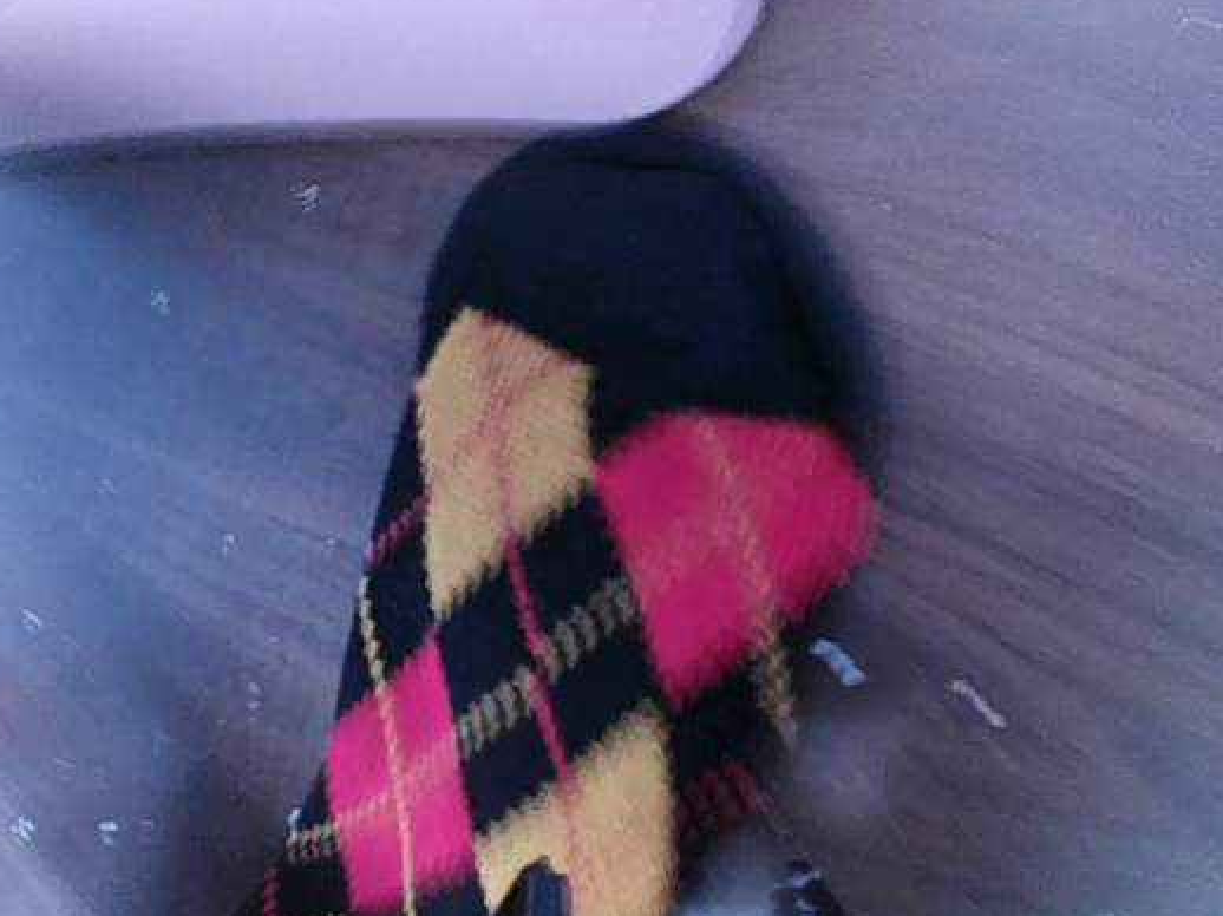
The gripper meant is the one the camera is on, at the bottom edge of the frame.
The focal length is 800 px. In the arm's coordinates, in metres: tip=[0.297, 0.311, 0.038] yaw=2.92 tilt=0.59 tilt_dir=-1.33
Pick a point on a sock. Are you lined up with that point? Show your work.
Sock: at (624, 496)
Going straight down, the gripper lands at: (708, 842)
Error right in the picture ≈ -0.009 m
Error up in the picture ≈ 0.052 m
Picture right, in the arm's axes = (cos(yaw), sin(yaw)) = (cos(2.92), sin(2.92)) = (-0.976, 0.220)
Picture up, in the arm's axes = (-sin(yaw), cos(yaw)) = (-0.220, -0.976)
Move = error right × picture right + error up × picture up = -0.009 × (-0.976, 0.220) + 0.052 × (-0.220, -0.976) = (-0.003, -0.053) m
New position = tip + move = (0.297, 0.311) + (-0.003, -0.053) = (0.294, 0.258) m
Length of the move = √((-0.003)² + (-0.053)²) = 0.053 m
Lined up (within 0.02 m)? 0.053 ≥ 0.02, so no
